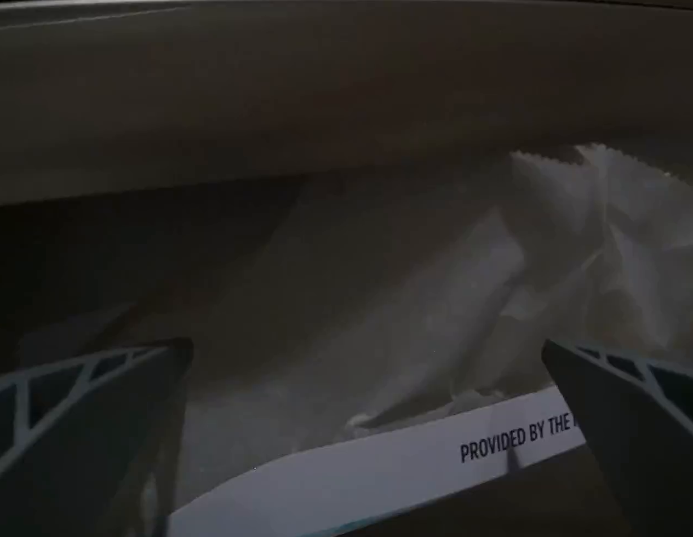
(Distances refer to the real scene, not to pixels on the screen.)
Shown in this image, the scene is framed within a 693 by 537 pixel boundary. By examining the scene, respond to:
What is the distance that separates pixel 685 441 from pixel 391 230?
71mm

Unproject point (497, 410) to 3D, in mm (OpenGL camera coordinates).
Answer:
(40, -38, -143)

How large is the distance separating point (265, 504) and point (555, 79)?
11.8 cm

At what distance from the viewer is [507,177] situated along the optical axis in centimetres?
11.7

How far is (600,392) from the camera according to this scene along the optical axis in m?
0.094

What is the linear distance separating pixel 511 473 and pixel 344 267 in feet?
0.239

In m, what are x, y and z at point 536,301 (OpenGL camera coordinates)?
(0.047, -0.009, -0.130)

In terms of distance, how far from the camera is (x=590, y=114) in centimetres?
11.6

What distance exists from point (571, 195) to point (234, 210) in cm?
7.6

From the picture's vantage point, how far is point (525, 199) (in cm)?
11.9

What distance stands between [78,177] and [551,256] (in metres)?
0.102

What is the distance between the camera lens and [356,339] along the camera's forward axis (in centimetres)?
12.8

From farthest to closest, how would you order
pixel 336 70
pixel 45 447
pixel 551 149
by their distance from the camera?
pixel 551 149 > pixel 336 70 > pixel 45 447

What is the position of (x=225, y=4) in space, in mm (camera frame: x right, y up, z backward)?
(-21, 45, -87)

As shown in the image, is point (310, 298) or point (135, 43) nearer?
point (135, 43)

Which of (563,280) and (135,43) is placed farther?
(563,280)

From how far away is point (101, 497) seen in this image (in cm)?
8.6

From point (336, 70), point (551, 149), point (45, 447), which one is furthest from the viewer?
point (551, 149)

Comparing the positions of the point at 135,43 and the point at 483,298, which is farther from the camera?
the point at 483,298

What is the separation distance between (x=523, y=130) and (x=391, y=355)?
61 millimetres

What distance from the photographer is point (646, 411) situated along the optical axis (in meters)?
0.079

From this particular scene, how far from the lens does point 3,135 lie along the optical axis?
8.0 cm

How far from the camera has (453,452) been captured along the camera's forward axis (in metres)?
0.139
